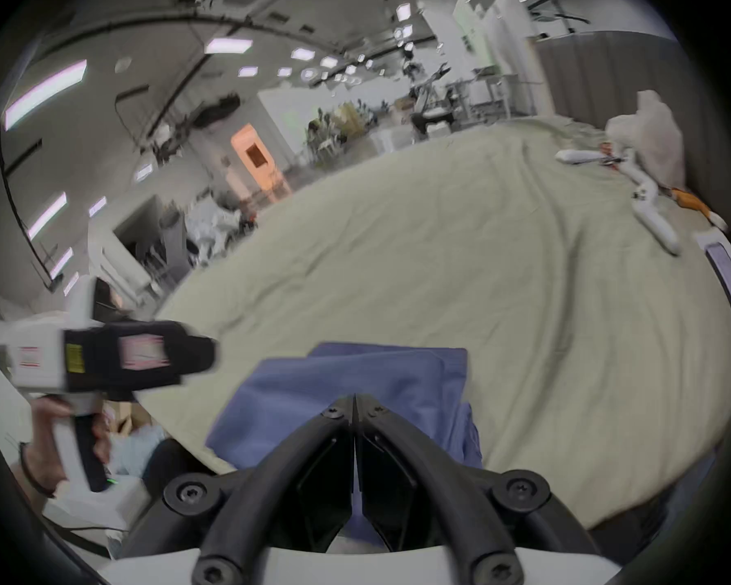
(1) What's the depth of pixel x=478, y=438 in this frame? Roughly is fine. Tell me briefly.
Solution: In this image, the depth of pixel x=478, y=438 is roughly 14 centimetres.
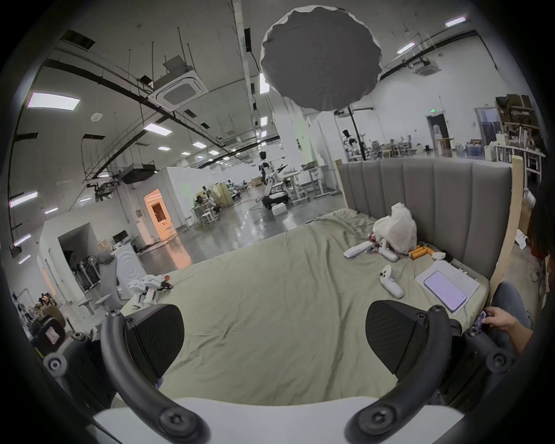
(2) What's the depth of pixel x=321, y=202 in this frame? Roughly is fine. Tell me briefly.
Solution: In this image, the depth of pixel x=321, y=202 is roughly 337 centimetres.
